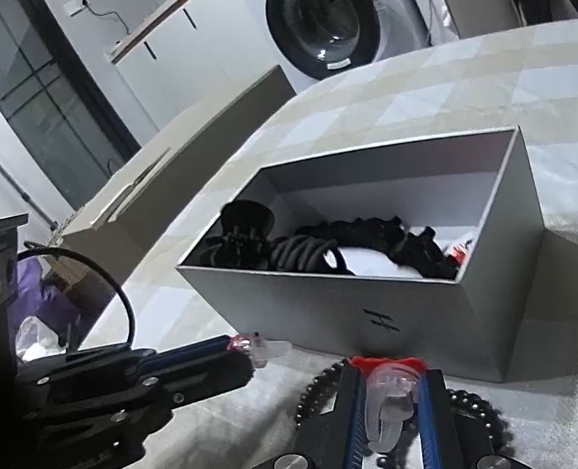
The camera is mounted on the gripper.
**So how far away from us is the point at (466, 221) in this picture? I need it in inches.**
9.1

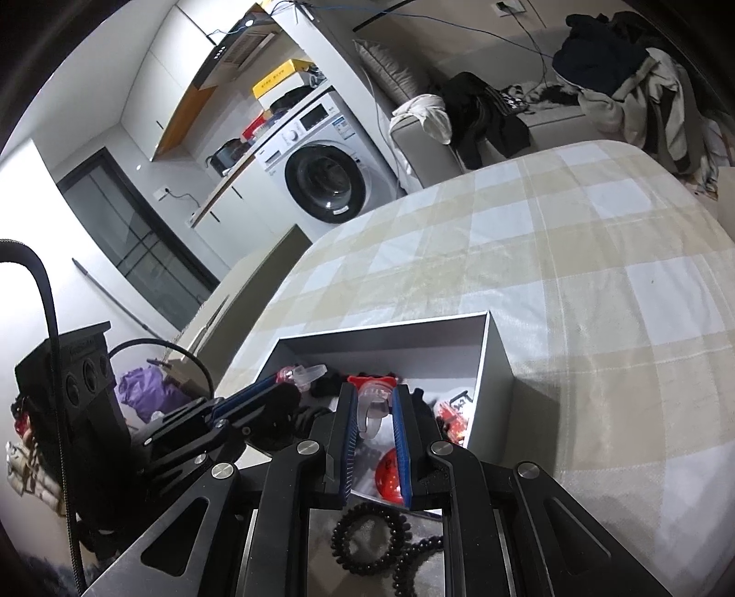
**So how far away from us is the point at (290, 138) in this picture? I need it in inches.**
46.6

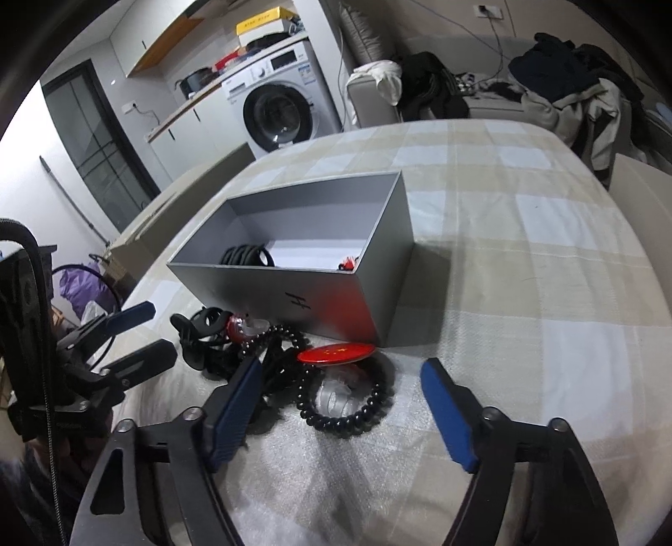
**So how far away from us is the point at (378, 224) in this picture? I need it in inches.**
5.1

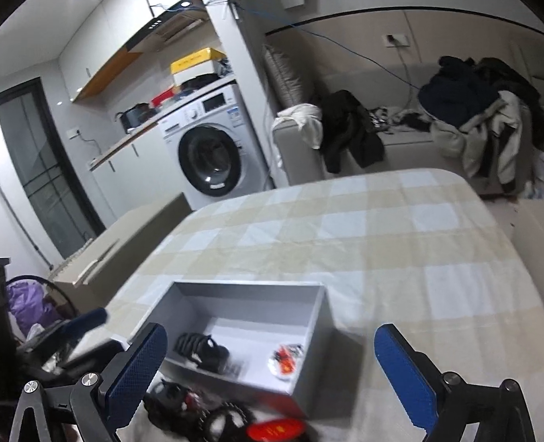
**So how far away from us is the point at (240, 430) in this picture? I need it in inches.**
5.5

